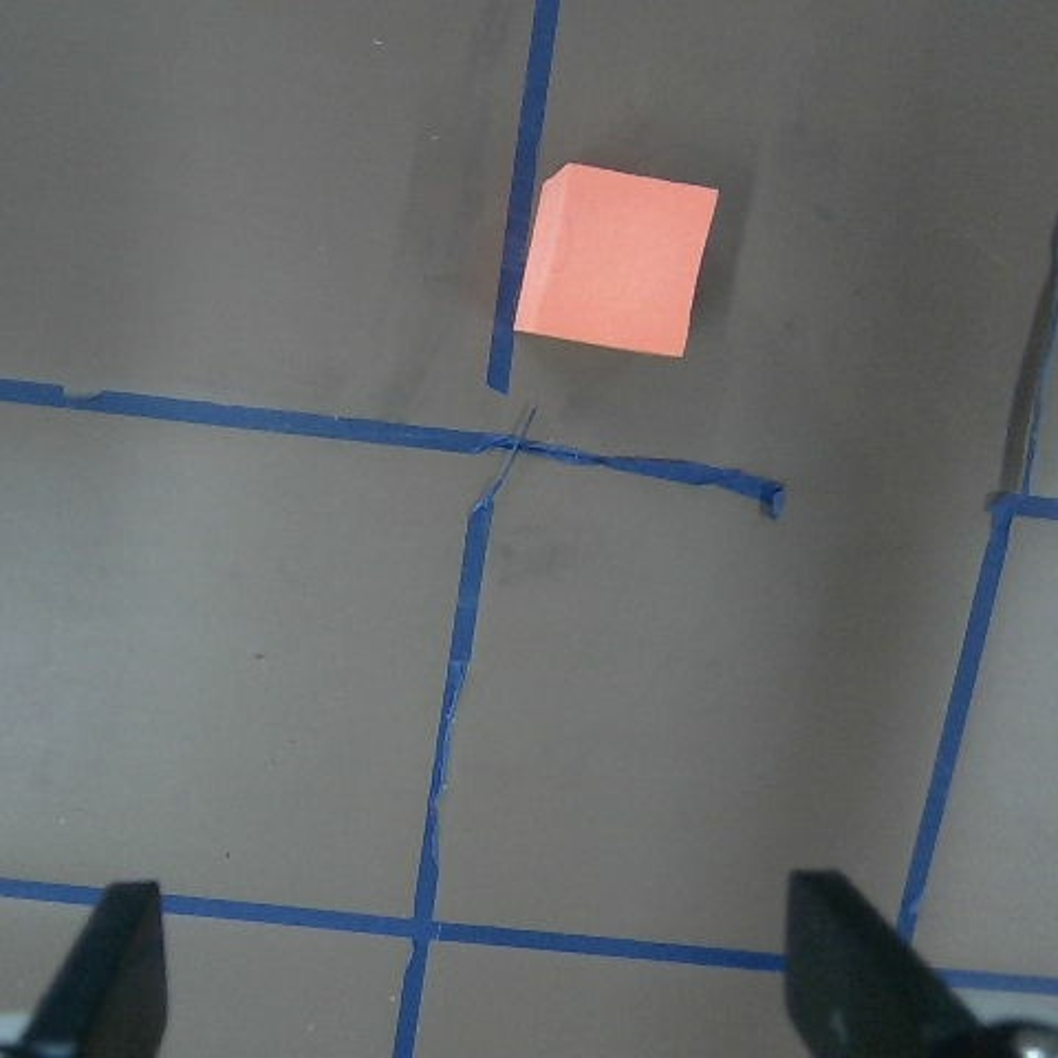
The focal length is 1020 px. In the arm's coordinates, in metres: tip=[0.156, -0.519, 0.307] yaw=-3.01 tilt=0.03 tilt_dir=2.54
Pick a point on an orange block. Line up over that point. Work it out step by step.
Orange block: at (620, 236)
Going straight down, the gripper lands at: (410, 577)
Gap right in the image ≈ 0.079 m
Gap up in the image ≈ 0.138 m
Image right, in the arm's axes = (cos(yaw), sin(yaw)) = (cos(-3.01), sin(-3.01)) = (-0.991, -0.131)
Image up, in the arm's axes = (-sin(yaw), cos(yaw)) = (0.131, -0.991)
Move = gap right * image right + gap up * image up = 0.079 * (-0.991, -0.131) + 0.138 * (0.131, -0.991) = (-0.060, -0.147) m
New position = tip + move = (0.156, -0.519) + (-0.060, -0.147) = (0.096, -0.666) m
Length of the move = sqrt((-0.060)^2 + (-0.147)^2) = 0.159 m
Lined up before the move (within 0.02 m)? 0.159 >= 0.02, so no
